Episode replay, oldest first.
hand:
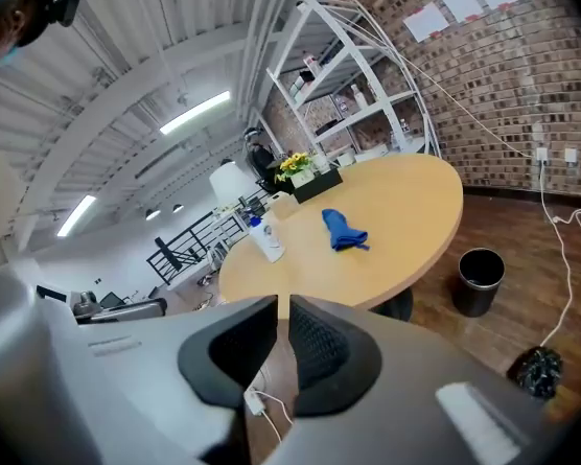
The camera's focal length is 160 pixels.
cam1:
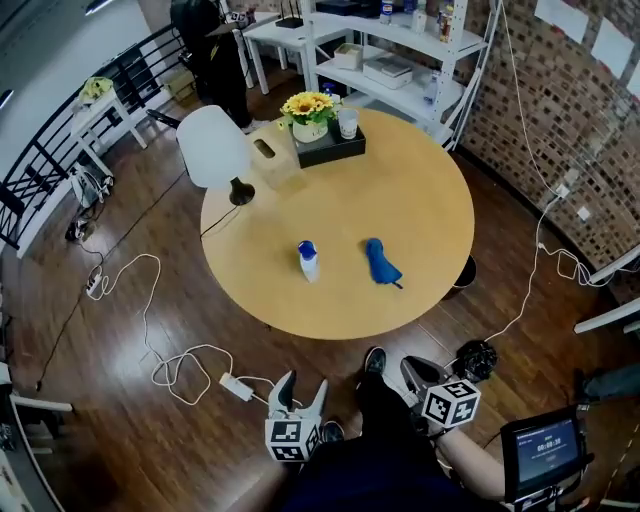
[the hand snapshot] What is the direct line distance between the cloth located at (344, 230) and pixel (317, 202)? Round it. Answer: 38 cm
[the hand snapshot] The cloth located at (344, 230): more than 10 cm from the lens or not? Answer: Yes
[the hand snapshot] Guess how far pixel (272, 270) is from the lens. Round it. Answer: 43 cm
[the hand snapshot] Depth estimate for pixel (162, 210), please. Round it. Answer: 372 cm
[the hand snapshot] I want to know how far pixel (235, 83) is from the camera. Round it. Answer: 205 cm
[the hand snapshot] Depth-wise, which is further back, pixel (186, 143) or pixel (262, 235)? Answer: Pixel (186, 143)
